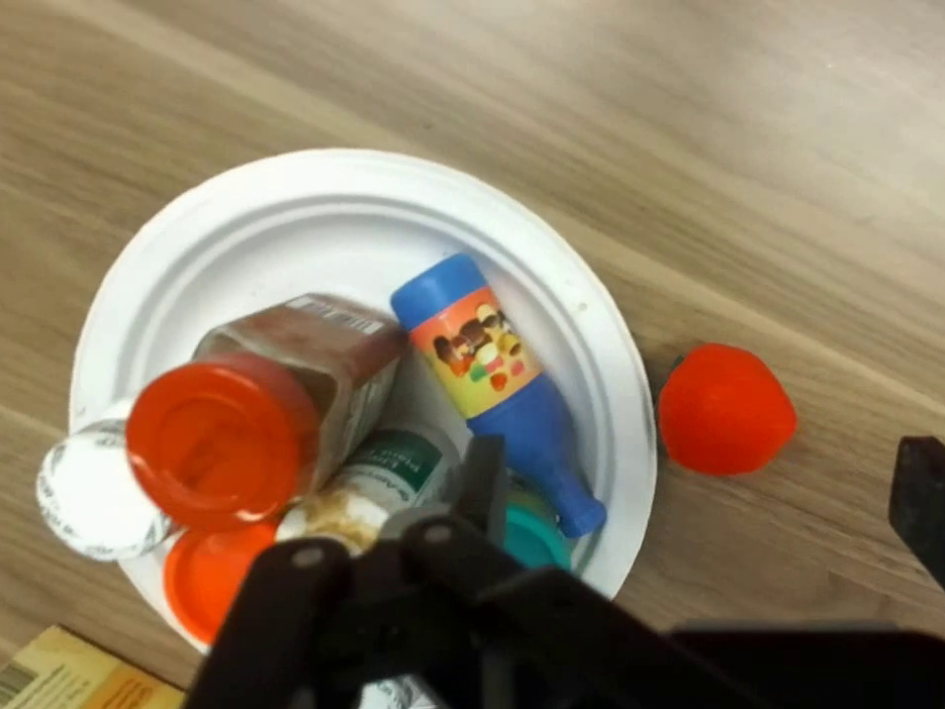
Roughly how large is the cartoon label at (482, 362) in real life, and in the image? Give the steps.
Real size ≈ 3.6 cm
Edge pixels: (447, 309), (506, 398)
Size in pixels = √((506 − 447)² + (398 − 309)²) = 107 px
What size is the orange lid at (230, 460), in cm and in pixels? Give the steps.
Real size ≈ 4.2 cm
Edge pixels: (197, 361), (251, 522)
Size in pixels = √((251 − 197)² + (522 − 361)²) = 170 px
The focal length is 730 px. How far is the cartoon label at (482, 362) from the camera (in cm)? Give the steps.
Distance from the camera = focal length × real size / size in pixels = 730 × 3.6 / 107 = 24.6 cm
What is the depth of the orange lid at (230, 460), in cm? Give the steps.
Distance from the camera = focal length × real size / size in pixels = 730 × 4.2 / 170 = 18.0 cm
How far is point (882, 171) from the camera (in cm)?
25.7
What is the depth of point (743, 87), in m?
0.253
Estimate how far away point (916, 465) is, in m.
0.149
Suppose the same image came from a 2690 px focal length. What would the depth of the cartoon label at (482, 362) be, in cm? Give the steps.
Distance from the camera = focal length × real size / size in pixels = 2690 × 3.6 / 107 = 90.5 cm
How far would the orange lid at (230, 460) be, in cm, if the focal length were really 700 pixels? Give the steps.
Distance from the camera = focal length × real size / size in pixels = 700 × 4.2 / 170 = 17.3 cm
